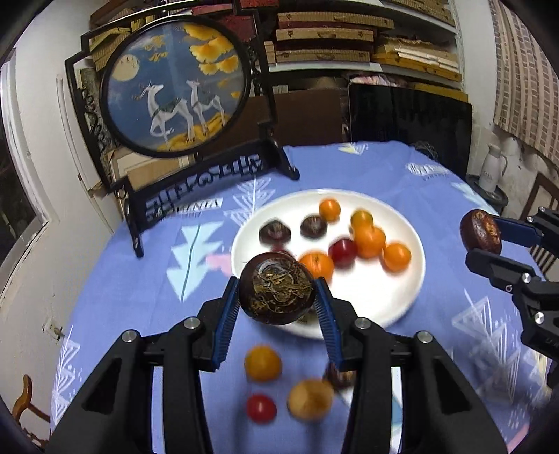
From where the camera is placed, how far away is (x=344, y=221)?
0.34 metres

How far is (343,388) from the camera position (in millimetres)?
151

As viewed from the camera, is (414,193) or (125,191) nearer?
(125,191)

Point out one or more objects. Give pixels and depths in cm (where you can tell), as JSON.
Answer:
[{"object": "black stand", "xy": [175, 87], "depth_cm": 30.5}, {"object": "white jug", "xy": [493, 168]}, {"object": "blue-clothed table", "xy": [122, 279], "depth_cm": 30.2}, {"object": "yellow-brown fruit", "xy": [309, 400], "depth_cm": 13.5}, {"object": "white plate", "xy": [370, 307], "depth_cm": 21.8}, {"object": "red tomato", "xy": [261, 408], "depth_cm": 13.8}]

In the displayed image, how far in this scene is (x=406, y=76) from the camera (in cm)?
89.4

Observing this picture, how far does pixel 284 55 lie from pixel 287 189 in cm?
91.1

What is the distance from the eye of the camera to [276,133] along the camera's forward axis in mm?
1108

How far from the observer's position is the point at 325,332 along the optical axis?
0.282ft

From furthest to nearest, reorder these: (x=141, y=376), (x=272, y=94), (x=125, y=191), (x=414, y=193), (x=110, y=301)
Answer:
(x=272, y=94)
(x=414, y=193)
(x=125, y=191)
(x=110, y=301)
(x=141, y=376)

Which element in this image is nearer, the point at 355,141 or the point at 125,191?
the point at 125,191

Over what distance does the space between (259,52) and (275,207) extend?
0.35 m

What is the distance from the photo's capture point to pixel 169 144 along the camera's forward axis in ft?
1.17

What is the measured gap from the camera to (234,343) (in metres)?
0.21

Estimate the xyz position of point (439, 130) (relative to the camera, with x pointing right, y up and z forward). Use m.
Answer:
(1.018, 0.617, 0.946)

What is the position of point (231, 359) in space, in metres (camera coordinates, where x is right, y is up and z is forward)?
(-0.048, -0.140, 0.198)

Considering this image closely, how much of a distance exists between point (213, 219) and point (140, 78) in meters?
0.32

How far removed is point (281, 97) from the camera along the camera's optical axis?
993 mm

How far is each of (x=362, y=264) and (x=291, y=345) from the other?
0.14 metres
